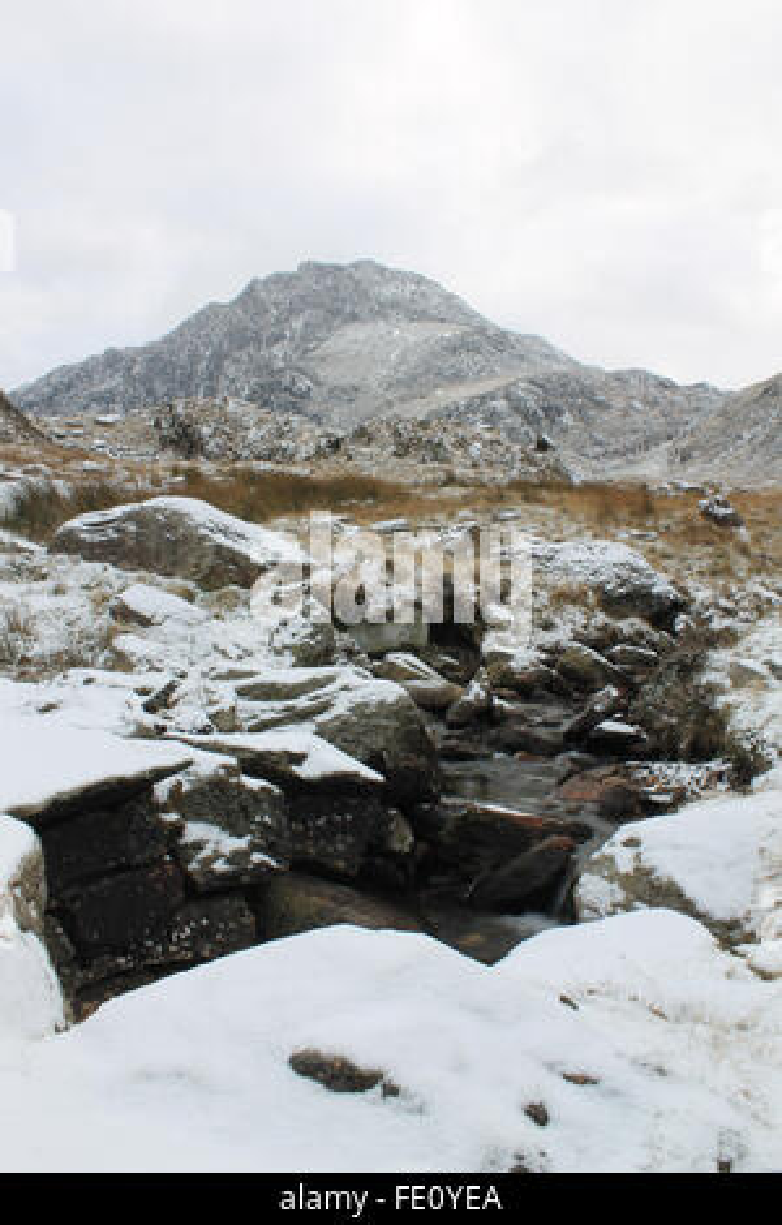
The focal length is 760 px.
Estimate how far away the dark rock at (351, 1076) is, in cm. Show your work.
Opposite edges: (288, 1064), (400, 1087)
Real size ≈ 33.3 cm
Size in the image = sqrt((400 - 288)^2 + (1087 - 1064)^2) = 114 px
Distance = focal length * real size / size in the image = 760 * 33.3 / 114 = 222.0 cm
